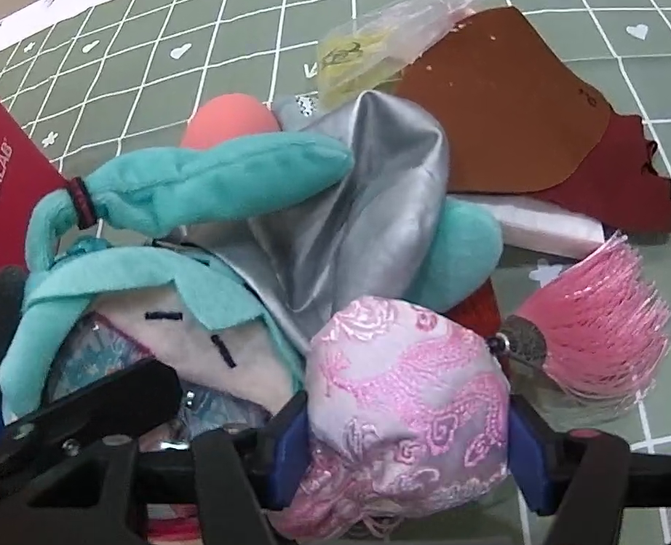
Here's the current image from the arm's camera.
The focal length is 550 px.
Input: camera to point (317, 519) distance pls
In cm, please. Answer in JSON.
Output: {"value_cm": 12.8}
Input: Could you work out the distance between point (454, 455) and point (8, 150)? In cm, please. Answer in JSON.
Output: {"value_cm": 24.6}
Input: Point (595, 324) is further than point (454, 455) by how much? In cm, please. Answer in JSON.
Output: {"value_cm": 4.4}
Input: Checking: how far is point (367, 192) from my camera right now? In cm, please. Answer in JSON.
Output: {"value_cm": 16.9}
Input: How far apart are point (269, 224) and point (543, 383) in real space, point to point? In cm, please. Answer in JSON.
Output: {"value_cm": 10.6}
